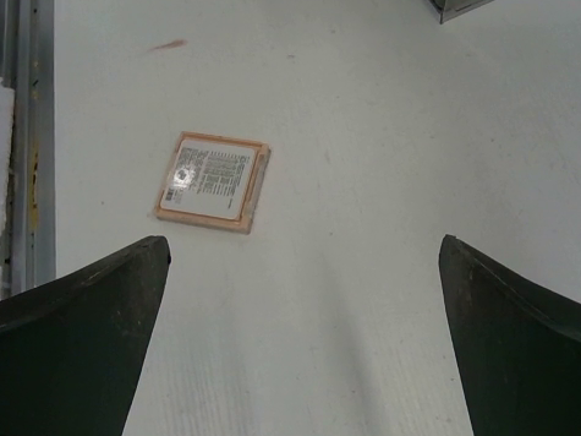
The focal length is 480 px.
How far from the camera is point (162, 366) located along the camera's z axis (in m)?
0.320

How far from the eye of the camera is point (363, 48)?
1.312 feet

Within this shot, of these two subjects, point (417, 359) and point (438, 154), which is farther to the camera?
point (438, 154)

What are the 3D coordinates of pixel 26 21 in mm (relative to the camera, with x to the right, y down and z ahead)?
(-247, -185, 455)

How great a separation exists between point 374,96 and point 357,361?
0.674 ft

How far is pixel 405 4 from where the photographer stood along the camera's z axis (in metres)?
0.414

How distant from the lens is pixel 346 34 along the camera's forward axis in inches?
16.02

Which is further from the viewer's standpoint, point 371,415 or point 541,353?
point 371,415

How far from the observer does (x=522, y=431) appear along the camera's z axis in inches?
3.53

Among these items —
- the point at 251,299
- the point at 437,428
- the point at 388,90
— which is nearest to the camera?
the point at 437,428

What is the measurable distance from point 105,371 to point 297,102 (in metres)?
0.305

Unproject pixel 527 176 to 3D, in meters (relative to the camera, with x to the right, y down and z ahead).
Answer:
(0.176, -0.030, 0.342)

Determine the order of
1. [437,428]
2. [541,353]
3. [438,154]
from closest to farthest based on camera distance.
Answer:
1. [541,353]
2. [437,428]
3. [438,154]

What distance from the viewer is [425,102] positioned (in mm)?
374

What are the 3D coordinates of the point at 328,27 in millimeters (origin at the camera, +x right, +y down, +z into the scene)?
(33, -167, 412)

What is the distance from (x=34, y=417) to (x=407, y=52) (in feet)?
1.252

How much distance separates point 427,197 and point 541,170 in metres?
0.089

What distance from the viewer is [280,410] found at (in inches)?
11.90

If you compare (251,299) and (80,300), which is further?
(251,299)

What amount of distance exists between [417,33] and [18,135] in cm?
34.6

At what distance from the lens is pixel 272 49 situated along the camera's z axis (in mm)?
409

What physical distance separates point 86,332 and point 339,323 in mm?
231

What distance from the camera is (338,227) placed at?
0.343m
